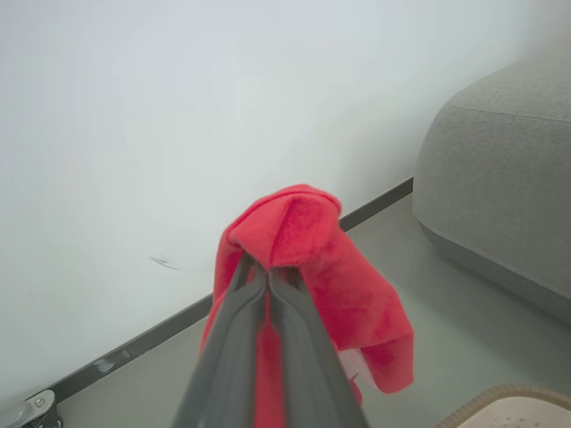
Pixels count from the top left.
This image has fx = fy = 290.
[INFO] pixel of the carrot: not in frame
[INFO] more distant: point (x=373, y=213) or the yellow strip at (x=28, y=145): no yellow strip visible
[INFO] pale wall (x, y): (x=69, y=118)
